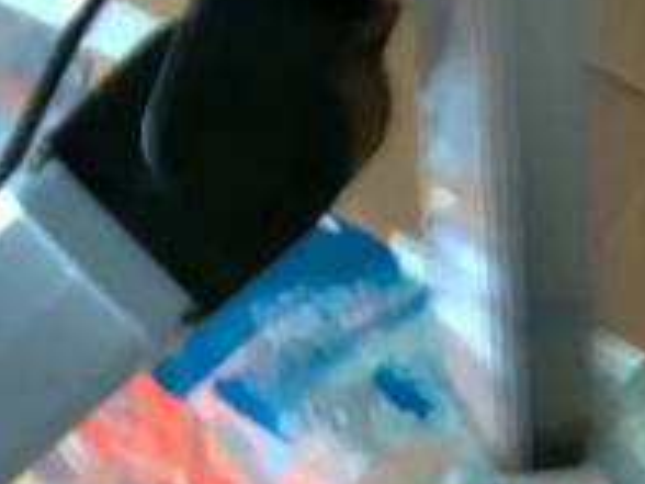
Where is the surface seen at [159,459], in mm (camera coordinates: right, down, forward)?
(-159, 223, 1137)

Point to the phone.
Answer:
(501, 133)

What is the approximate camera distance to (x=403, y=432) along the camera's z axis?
39.48 inches

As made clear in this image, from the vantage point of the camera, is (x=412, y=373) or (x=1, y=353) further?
(x=412, y=373)

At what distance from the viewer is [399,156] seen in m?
0.842

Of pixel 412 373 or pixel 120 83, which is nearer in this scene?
pixel 120 83

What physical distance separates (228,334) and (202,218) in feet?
2.410

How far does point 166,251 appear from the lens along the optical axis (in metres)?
0.293

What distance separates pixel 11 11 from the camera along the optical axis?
2.958 ft

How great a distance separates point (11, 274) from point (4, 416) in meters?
0.043

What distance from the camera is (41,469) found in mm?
1212

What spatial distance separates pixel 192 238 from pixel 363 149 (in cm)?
5.0

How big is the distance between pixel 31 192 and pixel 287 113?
0.066 meters

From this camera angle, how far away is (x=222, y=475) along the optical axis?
111.8 centimetres

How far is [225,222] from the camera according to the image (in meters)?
0.289

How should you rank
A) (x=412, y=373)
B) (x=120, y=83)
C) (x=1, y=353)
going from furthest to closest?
(x=412, y=373), (x=1, y=353), (x=120, y=83)

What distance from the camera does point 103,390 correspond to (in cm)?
30.7

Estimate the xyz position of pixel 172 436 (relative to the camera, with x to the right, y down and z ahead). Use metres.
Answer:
(-0.143, 0.196, 1.114)
